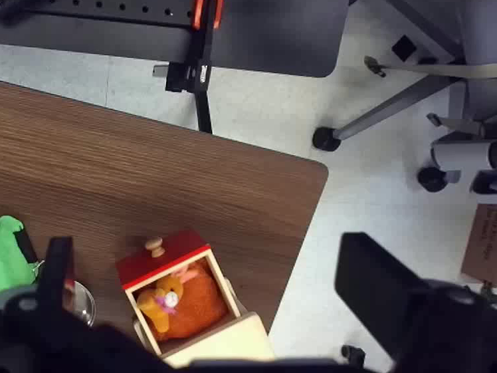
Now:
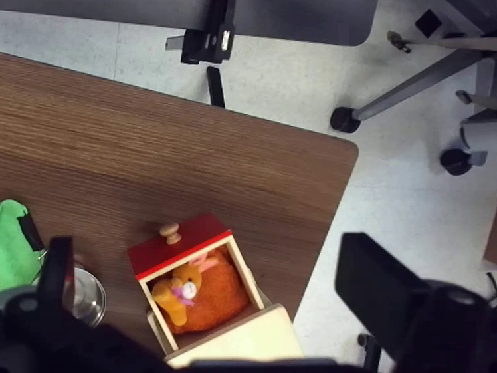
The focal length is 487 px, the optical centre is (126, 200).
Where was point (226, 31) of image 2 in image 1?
[204, 65]
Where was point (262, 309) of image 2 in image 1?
[238, 317]
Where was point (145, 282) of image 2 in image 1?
[131, 292]
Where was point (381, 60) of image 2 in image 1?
[360, 82]
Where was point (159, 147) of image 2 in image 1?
[145, 167]
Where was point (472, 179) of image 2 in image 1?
[448, 196]
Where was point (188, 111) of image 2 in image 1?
[171, 135]
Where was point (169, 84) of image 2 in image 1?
[158, 104]
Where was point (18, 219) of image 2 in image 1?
[14, 233]
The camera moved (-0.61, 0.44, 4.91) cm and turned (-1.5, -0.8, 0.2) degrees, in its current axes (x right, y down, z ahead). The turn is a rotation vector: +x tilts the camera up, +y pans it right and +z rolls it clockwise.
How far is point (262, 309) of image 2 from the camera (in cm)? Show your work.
Match in image 1: (238, 317)
Lens distortion: small
Without the rotation = (238, 317) rotated by (1.5, 0.8, -0.2) degrees = (245, 304)
Parallax in x = 245 − 262 = -17 px
Pixels from centre = 245 − 126 = 119 px
Depth = (focal length × move right − pixels from centre × move ahead) ÷ parallax = (487 × (-0.61) − 119 × 4.91) ÷ (-17) = (-297.07 − 584.29) ÷ (-17) = -881.36 ÷ (-17) = 51.8 cm
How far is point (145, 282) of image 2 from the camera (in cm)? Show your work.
Match in image 1: (131, 292)
Lens distortion: small
Without the rotation = (131, 292) rotated by (1.5, 0.8, -0.2) degrees = (138, 279)
Parallax in x = 138 − 145 = -7 px, too small to triangulate
Depth by eye ≈ 51.6 cm
